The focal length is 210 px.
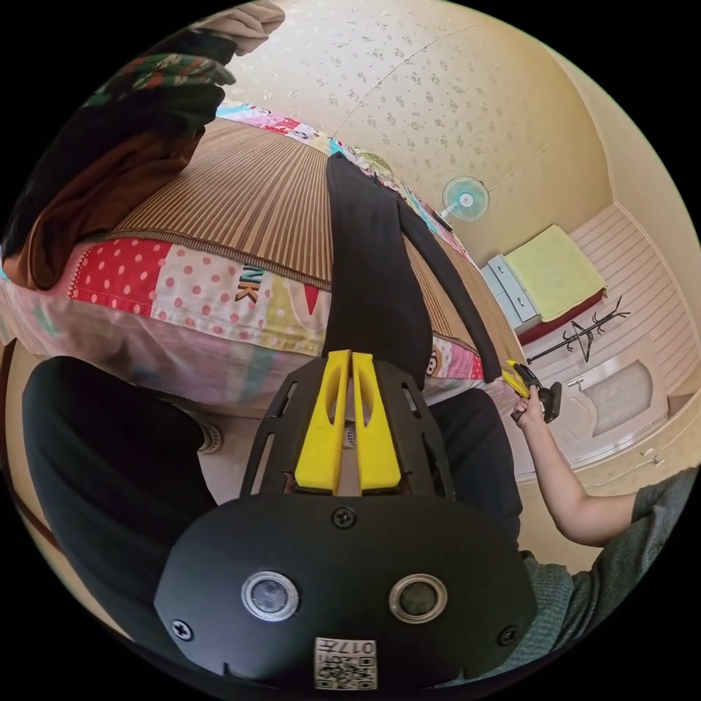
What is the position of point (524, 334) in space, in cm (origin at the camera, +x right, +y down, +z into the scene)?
(262.0, -37.9, 253.0)

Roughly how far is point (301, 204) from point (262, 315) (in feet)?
1.159

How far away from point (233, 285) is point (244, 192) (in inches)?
10.77

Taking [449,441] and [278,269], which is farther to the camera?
[449,441]

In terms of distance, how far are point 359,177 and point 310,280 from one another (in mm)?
922

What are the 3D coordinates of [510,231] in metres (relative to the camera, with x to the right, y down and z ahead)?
(2.358, -1.923, 2.235)

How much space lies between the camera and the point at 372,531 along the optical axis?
0.044 meters

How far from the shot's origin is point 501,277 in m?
2.588

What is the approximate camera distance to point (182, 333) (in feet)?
0.773

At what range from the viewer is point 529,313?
220.2 cm

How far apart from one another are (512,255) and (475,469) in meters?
3.657

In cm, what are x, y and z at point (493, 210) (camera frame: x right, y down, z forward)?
(189.4, -201.1, 197.9)

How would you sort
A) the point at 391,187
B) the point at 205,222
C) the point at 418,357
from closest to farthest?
the point at 205,222 → the point at 418,357 → the point at 391,187

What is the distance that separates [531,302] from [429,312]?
113.06 inches

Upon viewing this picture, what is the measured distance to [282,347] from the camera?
314 millimetres

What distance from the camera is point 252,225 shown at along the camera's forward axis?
29.8cm

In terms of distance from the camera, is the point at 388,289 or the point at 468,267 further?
the point at 468,267

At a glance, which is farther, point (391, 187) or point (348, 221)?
point (391, 187)

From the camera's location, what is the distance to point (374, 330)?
1.299 ft

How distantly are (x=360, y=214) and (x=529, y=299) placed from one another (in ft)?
9.782

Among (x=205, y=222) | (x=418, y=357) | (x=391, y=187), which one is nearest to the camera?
(x=205, y=222)

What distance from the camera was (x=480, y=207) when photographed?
157.3 cm

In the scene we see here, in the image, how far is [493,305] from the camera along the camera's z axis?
1.336 m
